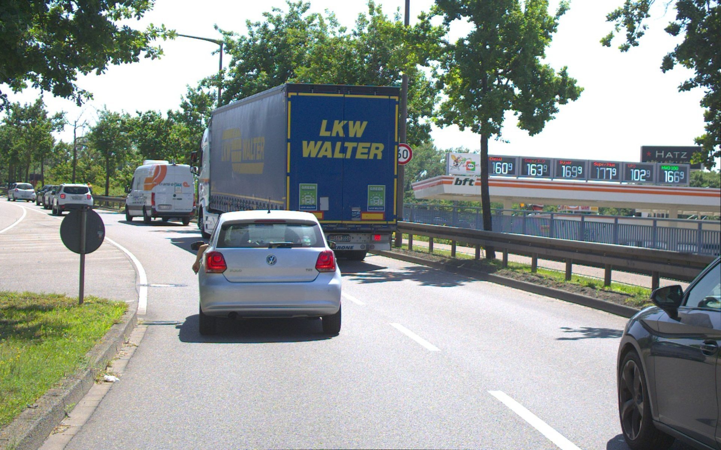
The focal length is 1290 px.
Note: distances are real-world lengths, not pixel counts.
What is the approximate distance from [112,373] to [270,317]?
3465 millimetres

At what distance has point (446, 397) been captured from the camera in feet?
33.9

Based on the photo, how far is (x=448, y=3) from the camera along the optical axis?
27.7 m

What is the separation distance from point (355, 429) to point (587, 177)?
5371cm

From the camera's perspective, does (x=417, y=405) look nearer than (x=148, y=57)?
Yes

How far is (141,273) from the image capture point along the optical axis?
83.5ft

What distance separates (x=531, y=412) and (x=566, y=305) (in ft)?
32.3

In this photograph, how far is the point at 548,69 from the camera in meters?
28.6

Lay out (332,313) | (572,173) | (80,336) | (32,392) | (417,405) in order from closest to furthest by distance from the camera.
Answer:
1. (32,392)
2. (417,405)
3. (80,336)
4. (332,313)
5. (572,173)

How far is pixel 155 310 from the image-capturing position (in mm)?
18400

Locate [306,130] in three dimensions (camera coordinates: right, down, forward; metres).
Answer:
(-1.12, -1.95, 27.90)

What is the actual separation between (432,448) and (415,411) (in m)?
1.43

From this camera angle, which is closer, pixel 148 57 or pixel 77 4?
pixel 77 4

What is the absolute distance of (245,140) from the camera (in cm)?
3591

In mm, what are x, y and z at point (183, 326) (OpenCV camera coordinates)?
(-2198, 1327, 16189)

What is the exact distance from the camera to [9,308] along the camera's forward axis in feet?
52.6

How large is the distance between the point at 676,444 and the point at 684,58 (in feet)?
33.3

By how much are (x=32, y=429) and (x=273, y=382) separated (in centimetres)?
342

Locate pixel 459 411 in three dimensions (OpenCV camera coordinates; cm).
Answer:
(77, 143, 970)

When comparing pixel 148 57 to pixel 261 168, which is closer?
pixel 148 57

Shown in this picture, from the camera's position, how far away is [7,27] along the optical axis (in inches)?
542

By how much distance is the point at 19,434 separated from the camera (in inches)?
300

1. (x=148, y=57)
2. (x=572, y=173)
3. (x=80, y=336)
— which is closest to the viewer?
(x=80, y=336)
